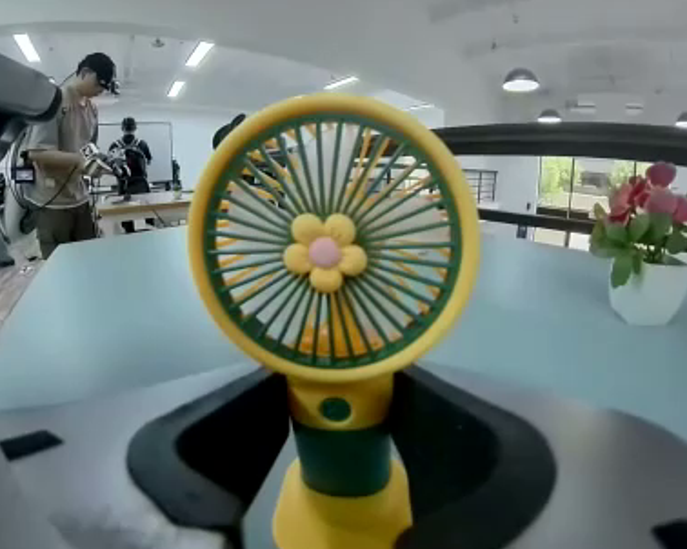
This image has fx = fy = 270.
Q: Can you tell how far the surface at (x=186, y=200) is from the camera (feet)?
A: Looks like 4.5 feet.
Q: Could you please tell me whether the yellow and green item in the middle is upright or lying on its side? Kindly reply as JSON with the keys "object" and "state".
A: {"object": "handheld fan", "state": "upright"}
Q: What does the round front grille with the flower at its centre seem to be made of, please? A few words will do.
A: Plastic
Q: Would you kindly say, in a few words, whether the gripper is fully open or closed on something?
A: Closed around the fan's handle
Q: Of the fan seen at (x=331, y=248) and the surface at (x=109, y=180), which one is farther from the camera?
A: I'd go with the surface at (x=109, y=180).
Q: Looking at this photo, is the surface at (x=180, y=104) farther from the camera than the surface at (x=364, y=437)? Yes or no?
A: yes
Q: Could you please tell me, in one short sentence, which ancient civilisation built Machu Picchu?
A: Machu Picchu was built by the Inca civilisation.
